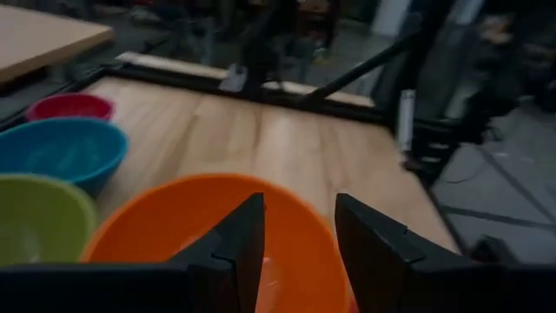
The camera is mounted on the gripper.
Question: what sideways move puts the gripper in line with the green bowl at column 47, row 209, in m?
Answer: 0.246 m left

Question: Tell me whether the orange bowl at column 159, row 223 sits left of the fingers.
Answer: Yes

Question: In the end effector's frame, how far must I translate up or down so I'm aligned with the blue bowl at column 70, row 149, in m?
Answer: 0.064 m down

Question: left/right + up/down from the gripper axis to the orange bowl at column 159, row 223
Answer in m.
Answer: 0.137 m left and 0.107 m down

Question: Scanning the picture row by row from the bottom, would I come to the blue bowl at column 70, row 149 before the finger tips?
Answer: No

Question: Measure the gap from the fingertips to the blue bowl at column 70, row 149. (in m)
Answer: 0.414 m

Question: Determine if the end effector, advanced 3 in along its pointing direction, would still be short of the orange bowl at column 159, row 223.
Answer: Yes

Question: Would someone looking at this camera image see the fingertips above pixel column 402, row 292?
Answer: Yes

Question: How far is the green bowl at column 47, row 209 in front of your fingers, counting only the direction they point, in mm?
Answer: 150 mm

